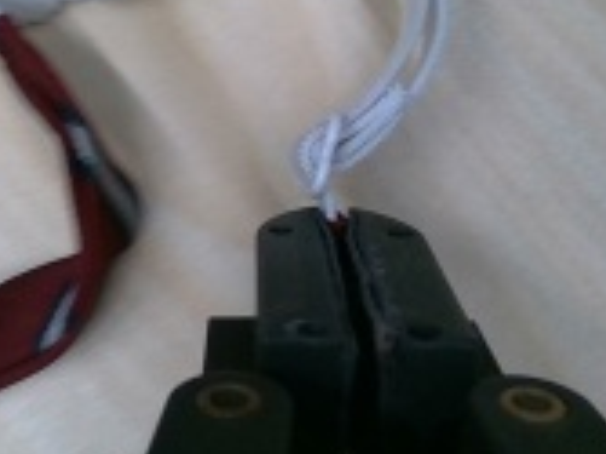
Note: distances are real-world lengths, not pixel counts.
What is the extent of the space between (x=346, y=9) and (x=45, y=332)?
0.227ft

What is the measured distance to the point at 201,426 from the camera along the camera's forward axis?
0.066m

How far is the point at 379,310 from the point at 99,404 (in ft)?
0.201

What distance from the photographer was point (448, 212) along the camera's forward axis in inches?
4.96

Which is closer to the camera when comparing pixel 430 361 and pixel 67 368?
pixel 430 361

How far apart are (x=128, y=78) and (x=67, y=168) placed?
0.017 m

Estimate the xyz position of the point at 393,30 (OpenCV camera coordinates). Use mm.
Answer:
(14, -31, 126)

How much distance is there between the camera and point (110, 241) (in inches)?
4.75

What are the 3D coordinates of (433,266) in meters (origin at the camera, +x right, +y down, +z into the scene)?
(0.014, 0.004, 0.089)

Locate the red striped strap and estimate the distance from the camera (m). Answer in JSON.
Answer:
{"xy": [103, 194], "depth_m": 0.119}

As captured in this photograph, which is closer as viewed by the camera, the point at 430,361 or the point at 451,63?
the point at 430,361

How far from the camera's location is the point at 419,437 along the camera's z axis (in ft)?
0.248

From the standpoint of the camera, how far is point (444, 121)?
12.6cm

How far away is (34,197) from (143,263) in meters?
0.020

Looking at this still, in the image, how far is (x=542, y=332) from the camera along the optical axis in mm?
126

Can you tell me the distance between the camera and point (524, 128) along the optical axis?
127 mm

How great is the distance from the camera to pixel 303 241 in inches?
3.68
